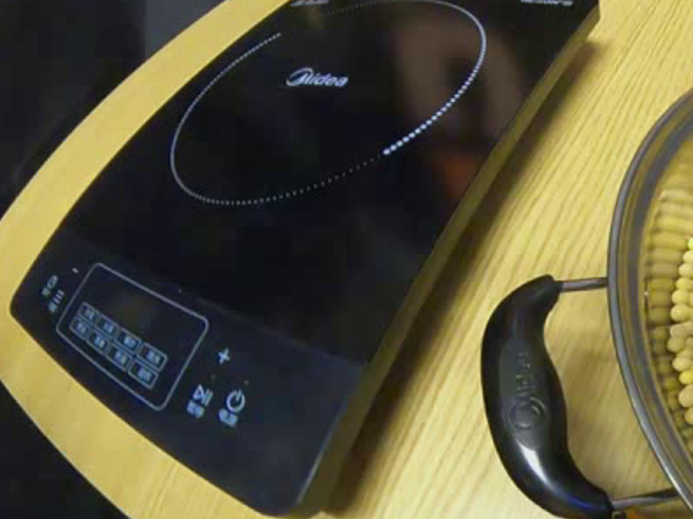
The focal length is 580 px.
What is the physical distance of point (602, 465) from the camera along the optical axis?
0.573 feet

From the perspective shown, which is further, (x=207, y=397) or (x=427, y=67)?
(x=427, y=67)

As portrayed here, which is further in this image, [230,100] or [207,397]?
[230,100]

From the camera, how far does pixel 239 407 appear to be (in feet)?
0.660

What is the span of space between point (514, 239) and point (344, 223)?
8.2cm

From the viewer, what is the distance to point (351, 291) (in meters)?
0.209

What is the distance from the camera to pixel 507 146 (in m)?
0.237

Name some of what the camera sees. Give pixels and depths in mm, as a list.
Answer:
- table (460, 463): 200 mm
- induction cooktop (304, 199): 249 mm

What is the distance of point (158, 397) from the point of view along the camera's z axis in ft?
0.725

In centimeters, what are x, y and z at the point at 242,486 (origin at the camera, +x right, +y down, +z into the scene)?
(-4.4, 8.5, 18.3)

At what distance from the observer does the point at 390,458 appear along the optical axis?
214mm

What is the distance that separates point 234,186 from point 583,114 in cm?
19.4

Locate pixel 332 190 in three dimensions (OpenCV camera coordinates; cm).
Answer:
(-0.7, -3.3, 24.6)

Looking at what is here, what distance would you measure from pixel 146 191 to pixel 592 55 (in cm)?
28.9

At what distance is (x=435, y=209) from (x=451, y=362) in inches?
2.80

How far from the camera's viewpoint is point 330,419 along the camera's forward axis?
184mm

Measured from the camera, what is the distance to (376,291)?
20.5cm

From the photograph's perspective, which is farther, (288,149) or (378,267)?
(288,149)
